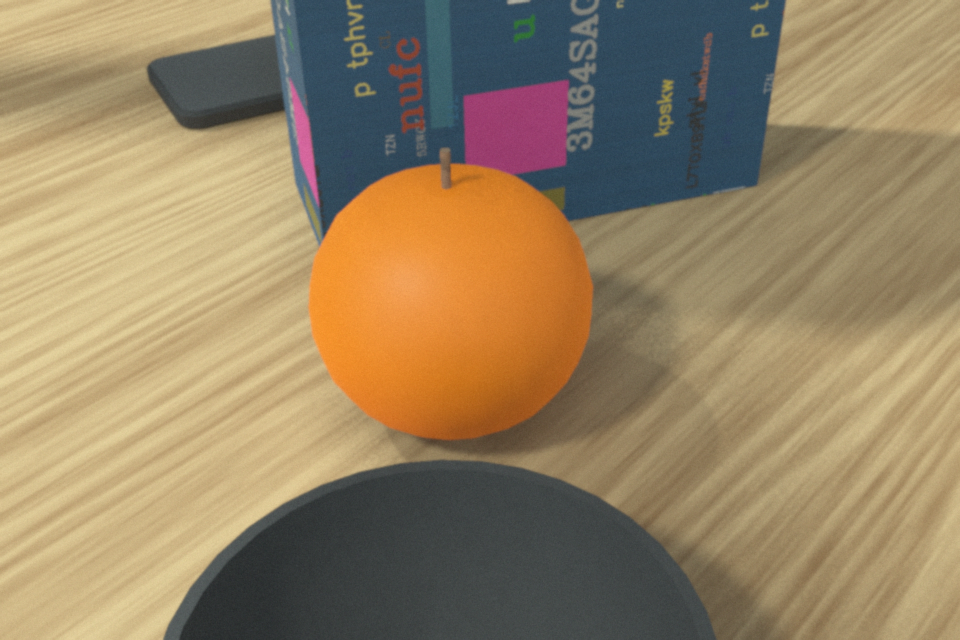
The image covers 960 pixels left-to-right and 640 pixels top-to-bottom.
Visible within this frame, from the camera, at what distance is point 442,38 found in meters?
0.33

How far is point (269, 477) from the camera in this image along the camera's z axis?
283 mm

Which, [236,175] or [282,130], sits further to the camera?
[282,130]

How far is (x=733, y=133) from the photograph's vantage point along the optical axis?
15.13 inches

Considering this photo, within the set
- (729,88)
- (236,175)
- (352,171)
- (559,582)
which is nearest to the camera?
(559,582)

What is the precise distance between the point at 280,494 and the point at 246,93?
0.23 meters

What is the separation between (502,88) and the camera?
34.5 centimetres

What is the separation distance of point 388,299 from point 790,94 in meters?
0.28

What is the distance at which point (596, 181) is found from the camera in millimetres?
377

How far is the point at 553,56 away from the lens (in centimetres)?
34.4

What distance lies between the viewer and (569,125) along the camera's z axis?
1.183 feet

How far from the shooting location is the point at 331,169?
0.34 metres

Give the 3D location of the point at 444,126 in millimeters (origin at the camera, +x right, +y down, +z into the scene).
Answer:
(-12, -63, 346)

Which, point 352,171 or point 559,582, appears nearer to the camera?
point 559,582

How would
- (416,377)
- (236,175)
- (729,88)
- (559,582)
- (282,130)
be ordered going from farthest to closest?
(282,130), (236,175), (729,88), (416,377), (559,582)

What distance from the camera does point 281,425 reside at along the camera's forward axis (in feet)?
0.98

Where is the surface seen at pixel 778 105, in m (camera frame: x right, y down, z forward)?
(0.128, -0.092, 0.458)

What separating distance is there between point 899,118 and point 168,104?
31.0 centimetres

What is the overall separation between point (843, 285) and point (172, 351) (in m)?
0.22

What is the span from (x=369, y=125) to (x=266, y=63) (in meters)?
0.17

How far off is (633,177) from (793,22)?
0.683 feet

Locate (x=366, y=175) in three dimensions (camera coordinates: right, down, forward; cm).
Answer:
(-3.7, -4.7, 34.7)
